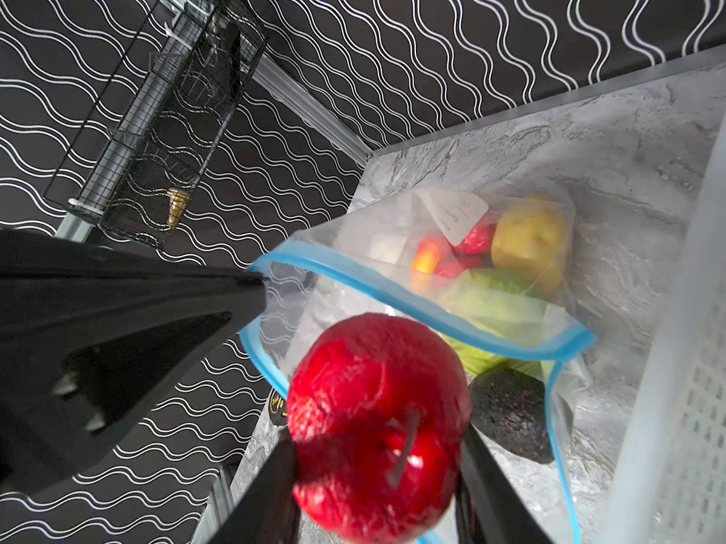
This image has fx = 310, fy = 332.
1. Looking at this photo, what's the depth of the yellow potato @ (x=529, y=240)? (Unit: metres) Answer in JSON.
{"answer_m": 0.269}
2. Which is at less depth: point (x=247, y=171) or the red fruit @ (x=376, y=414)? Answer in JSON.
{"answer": "red fruit @ (x=376, y=414)"}
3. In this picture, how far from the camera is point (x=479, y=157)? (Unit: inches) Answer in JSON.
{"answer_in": 16.7}
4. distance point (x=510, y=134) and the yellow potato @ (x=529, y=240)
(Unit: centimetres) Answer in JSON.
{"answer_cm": 20.0}
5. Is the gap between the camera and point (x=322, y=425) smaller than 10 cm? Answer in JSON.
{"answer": true}
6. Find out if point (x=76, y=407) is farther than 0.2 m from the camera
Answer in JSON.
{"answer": false}
